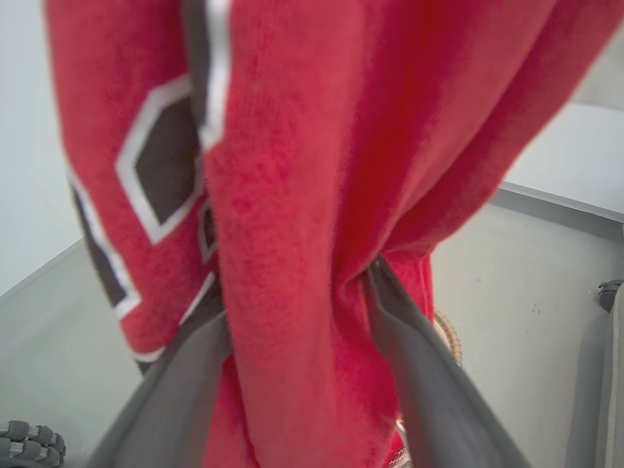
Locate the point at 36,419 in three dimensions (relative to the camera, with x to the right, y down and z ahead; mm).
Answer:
(-412, 279, 439)

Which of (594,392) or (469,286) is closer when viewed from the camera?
(594,392)

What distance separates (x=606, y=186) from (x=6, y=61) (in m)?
1.023

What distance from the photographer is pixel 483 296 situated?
580mm

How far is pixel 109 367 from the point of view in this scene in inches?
19.75

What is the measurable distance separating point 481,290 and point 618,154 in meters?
0.331

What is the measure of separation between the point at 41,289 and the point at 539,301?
95.4 centimetres

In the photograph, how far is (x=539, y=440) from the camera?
0.417m

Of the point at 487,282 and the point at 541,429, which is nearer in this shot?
the point at 541,429

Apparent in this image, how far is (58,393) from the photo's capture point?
470 millimetres

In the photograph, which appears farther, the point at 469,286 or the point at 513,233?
the point at 513,233

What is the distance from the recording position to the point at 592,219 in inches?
27.69

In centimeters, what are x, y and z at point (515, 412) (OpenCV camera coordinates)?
(27.9, 24.5, 44.3)

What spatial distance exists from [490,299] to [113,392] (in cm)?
64.4

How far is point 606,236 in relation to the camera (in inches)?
26.31

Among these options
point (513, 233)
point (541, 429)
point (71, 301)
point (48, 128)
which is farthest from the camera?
point (513, 233)

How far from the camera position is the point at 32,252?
0.562 metres

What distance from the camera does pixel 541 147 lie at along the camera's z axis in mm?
611

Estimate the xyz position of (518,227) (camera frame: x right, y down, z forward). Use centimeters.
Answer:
(44.1, -1.5, 70.0)

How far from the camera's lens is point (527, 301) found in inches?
22.32

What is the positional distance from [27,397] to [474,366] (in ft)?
2.284

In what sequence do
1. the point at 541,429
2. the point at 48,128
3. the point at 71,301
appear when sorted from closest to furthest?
the point at 541,429, the point at 48,128, the point at 71,301

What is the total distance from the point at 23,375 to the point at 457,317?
0.734 m
